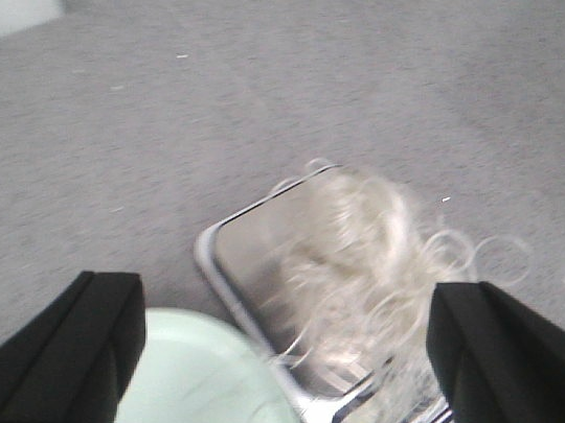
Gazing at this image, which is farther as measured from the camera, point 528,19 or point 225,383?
point 528,19

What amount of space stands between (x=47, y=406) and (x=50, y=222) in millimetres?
354

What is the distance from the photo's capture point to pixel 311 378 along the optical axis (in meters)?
0.333

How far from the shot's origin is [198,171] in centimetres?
43.7

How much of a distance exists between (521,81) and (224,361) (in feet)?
1.425

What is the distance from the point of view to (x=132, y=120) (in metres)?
0.454

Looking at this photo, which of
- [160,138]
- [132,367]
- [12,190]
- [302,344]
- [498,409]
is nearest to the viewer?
[498,409]

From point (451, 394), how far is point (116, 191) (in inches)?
14.31

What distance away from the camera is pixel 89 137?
43.9 centimetres

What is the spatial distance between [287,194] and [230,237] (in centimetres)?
5.8

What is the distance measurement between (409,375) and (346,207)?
127 millimetres

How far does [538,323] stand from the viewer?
0.283ft

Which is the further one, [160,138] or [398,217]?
[160,138]

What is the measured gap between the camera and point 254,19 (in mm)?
540

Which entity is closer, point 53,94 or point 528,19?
point 53,94

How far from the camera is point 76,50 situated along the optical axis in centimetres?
48.3

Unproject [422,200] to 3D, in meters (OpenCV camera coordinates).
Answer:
(0.126, -0.010, 0.459)

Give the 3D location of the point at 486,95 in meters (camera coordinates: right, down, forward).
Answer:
(0.214, -0.122, 0.535)

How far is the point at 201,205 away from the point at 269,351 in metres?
0.138

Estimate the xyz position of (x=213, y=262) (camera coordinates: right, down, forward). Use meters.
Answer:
(-0.048, 0.036, 0.366)

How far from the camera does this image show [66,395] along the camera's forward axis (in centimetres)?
7.5

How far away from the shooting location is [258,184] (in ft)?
1.444

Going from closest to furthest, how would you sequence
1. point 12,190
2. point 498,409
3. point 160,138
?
point 498,409
point 12,190
point 160,138
